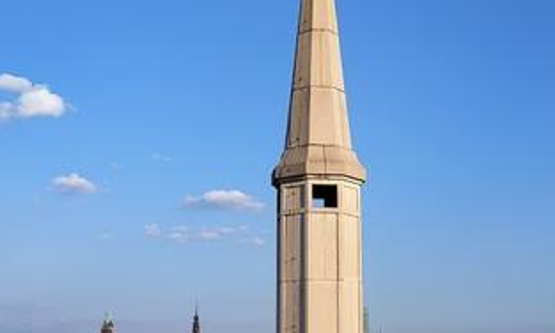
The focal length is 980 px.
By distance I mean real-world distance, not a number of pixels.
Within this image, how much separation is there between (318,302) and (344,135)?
3.87m

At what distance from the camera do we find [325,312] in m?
20.7

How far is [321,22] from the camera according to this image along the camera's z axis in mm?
22734

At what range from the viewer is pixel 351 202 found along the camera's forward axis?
21539 millimetres

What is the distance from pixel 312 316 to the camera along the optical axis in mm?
20683

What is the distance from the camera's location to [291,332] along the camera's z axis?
20843 mm

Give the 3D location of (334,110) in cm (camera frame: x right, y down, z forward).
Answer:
(128, -126, 2207)

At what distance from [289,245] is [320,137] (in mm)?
2512

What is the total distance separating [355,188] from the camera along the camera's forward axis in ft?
71.3

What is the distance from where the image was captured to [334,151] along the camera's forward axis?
2163 centimetres

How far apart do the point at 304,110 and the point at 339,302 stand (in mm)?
4399

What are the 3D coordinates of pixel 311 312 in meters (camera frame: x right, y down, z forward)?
(0.71, 3.09, 20.70)

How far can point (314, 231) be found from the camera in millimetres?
21092

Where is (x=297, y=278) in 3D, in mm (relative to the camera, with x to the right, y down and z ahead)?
(419, 2419, 21013)

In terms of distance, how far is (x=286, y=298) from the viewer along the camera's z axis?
21.1m
